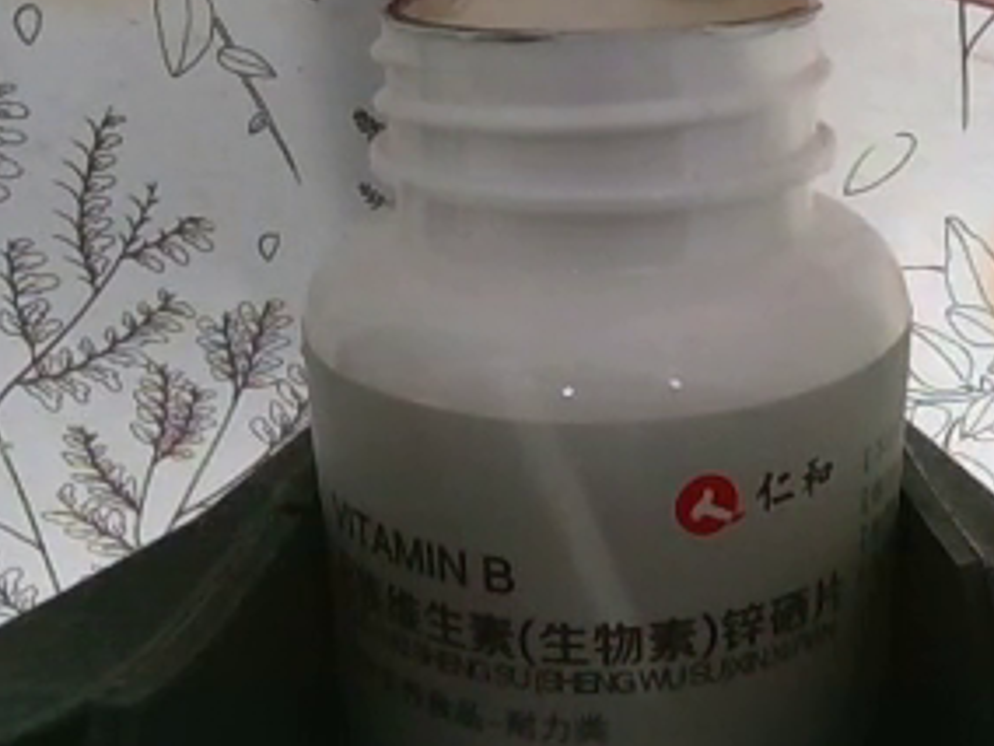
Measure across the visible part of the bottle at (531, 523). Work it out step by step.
Actual size: about 4.5 cm
Endpoints: (330, 523), (894, 523)
Size in pixels = 894 - 330 = 564 px
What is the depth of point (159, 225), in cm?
16.3
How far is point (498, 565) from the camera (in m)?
0.098
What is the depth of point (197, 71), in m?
0.151
